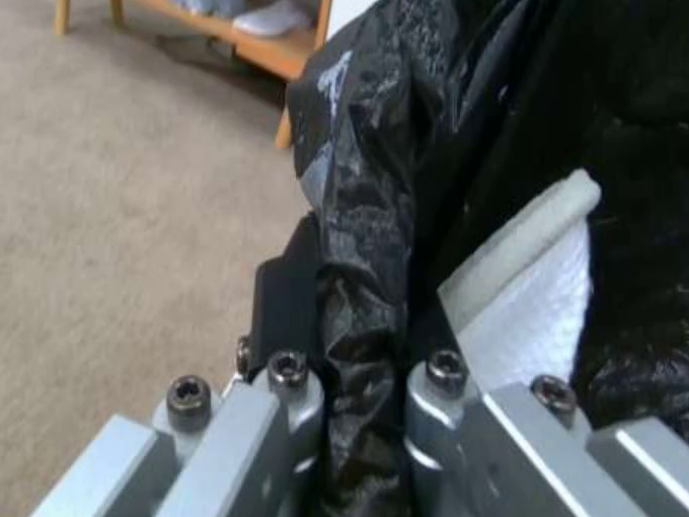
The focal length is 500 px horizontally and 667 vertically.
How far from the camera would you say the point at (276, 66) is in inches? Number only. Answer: 41.1
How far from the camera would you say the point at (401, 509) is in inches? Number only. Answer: 3.7
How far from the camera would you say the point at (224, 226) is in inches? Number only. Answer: 34.4
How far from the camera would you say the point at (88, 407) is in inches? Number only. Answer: 21.5
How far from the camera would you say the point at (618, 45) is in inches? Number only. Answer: 6.8
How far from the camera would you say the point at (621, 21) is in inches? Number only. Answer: 6.7
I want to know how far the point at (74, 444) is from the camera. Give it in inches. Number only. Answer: 20.1
